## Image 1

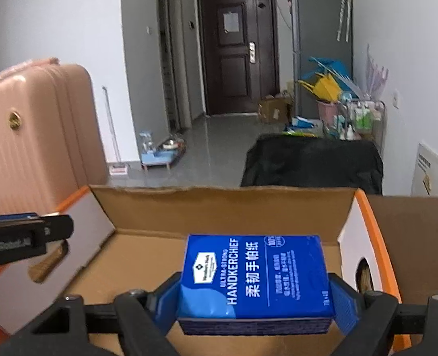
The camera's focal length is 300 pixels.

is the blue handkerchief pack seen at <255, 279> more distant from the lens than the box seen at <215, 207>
no
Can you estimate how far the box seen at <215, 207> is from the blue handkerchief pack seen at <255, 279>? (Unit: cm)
20.9
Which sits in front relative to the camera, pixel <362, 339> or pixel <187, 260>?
pixel <362, 339>
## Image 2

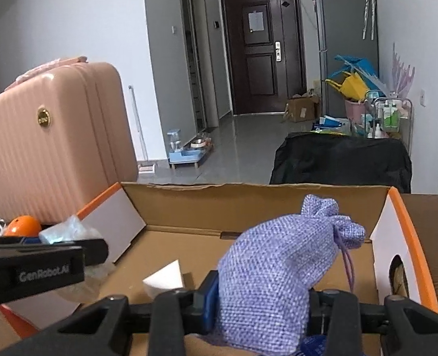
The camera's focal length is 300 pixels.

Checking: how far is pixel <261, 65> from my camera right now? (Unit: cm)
433.9
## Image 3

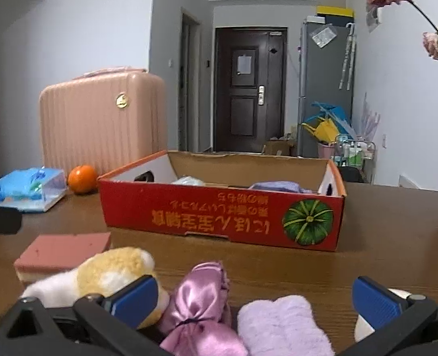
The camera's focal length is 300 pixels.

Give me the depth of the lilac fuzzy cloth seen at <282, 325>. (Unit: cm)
17.1
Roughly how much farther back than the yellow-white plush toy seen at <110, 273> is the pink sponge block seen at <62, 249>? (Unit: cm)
8.5
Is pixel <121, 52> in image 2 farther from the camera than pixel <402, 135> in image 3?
yes
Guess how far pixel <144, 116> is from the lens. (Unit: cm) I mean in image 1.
291.1
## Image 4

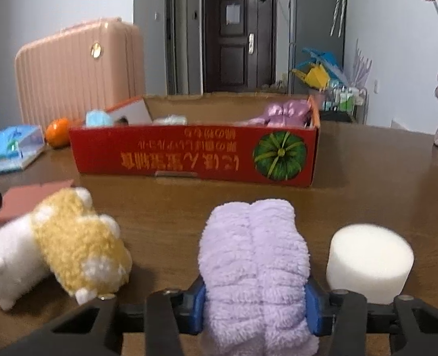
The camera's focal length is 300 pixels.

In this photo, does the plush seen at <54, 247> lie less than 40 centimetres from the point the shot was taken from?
yes
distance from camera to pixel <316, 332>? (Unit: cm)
8.8
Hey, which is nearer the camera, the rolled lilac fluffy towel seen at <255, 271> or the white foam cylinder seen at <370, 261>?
rolled lilac fluffy towel
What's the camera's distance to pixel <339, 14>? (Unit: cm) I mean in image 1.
230.2
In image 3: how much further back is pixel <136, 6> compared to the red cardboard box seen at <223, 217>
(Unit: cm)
224.5
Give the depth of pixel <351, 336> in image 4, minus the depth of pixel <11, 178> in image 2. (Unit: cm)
-35.0
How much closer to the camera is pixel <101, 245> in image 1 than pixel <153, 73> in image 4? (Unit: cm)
278.5
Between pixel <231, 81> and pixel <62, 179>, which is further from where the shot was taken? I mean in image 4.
pixel <231, 81>
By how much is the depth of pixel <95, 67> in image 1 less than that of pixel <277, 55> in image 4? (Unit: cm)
193.9
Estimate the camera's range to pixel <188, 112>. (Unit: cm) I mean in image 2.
333.6
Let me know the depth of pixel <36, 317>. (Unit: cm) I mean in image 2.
17.4
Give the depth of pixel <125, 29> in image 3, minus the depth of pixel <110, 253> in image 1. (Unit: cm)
234.6
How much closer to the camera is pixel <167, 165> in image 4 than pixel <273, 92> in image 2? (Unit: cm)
410.1
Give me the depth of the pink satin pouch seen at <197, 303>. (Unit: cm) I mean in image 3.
18.5
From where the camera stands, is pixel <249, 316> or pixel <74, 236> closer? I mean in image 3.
pixel <249, 316>
